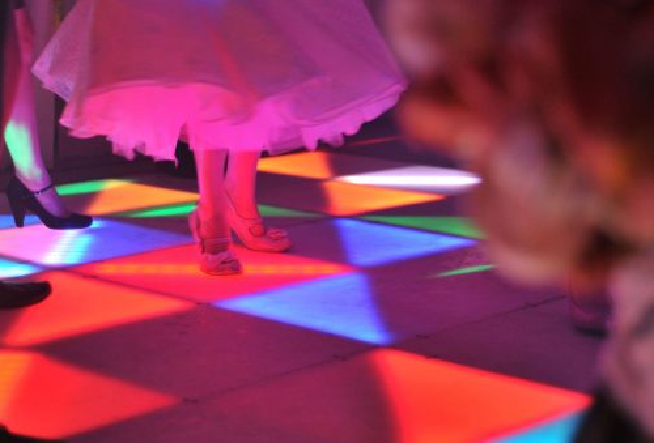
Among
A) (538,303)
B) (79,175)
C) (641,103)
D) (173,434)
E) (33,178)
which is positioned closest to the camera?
(641,103)

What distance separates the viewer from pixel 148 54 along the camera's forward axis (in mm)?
2970

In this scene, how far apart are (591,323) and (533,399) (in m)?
0.41

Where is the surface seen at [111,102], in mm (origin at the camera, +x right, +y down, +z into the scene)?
(-477, -264, 3046)

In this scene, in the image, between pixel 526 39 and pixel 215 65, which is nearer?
pixel 526 39

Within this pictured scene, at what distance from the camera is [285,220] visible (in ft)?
12.4

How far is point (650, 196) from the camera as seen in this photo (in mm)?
772

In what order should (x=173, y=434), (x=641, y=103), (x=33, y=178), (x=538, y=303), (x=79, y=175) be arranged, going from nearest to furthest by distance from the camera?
(x=641, y=103), (x=173, y=434), (x=538, y=303), (x=33, y=178), (x=79, y=175)

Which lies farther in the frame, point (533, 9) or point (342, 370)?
point (342, 370)

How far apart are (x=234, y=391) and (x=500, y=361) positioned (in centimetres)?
50

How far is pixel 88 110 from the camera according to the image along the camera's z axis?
3.04 meters

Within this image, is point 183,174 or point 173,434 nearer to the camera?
point 173,434

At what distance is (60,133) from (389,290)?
76.2 inches

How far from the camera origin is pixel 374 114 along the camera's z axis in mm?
3259

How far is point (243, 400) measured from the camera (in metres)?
2.27

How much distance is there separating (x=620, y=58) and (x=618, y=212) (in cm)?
9

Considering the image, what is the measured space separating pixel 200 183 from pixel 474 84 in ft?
7.83

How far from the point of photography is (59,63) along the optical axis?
3.26m

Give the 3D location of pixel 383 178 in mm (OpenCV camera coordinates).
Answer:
(184, -140, 4418)

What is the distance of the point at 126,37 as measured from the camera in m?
2.99

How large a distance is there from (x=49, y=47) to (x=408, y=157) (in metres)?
1.89

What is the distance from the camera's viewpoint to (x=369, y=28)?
3.28 m

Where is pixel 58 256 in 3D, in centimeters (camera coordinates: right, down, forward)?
(-65, 8, 329)
